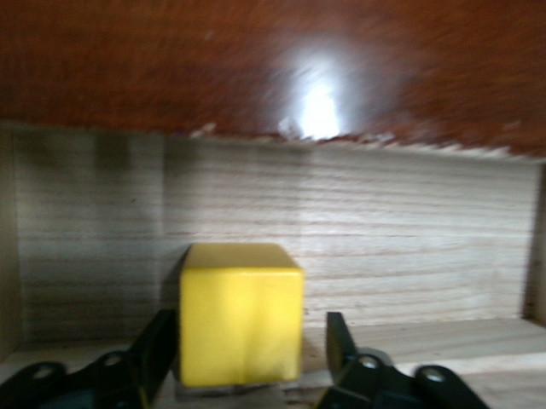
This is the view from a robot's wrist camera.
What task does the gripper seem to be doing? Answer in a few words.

Picking up or placing a block

The spot near 241,328 is how far from the camera?

About 126 millimetres

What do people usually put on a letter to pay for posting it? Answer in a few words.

A postage stamp

How far off is the yellow block near 241,311 from whoever took this picture?

About 126 millimetres

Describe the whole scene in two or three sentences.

A yellow block sits between two black gripper fingers inside a pale wooden compartment, which looks like a drawer or shelf. Above it is a shiny reddish-brown wooden surface with a rough, chipped edge and a bright reflection of light.

What is the Euclidean distance between the yellow block near 241,311 and the spot near 241,328?

About 7 millimetres

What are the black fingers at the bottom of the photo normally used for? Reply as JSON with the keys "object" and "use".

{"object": "gripper fingers", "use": "grasping and holding objects"}

